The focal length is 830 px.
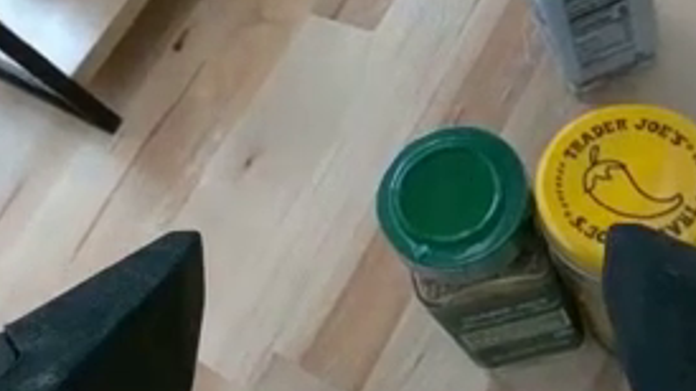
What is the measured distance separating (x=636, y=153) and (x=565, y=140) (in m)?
0.019

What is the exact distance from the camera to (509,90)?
37.3cm

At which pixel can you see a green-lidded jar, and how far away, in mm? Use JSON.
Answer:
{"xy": [455, 204], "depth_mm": 236}

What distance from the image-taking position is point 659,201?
21.3cm

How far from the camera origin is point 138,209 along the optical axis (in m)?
0.424

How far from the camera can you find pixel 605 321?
26.3 cm

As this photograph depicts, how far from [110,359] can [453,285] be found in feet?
0.583

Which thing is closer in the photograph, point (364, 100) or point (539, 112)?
point (539, 112)

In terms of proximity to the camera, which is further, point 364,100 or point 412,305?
point 364,100

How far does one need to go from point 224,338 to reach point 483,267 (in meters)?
0.172

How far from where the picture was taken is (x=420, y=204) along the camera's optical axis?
0.240 meters

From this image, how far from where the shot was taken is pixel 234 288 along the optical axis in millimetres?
382

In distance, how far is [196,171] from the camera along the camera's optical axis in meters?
0.420

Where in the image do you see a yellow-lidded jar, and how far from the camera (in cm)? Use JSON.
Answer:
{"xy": [641, 176], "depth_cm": 21.8}

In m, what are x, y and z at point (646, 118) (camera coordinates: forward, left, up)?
(0.224, -0.081, 0.021)

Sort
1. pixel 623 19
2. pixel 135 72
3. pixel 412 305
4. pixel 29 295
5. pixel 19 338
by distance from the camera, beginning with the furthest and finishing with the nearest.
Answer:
1. pixel 135 72
2. pixel 29 295
3. pixel 412 305
4. pixel 623 19
5. pixel 19 338

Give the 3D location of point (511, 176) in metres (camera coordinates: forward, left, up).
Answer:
(0.235, -0.046, 0.006)

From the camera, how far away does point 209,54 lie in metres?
0.452

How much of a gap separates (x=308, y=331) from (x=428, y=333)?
2.09 inches
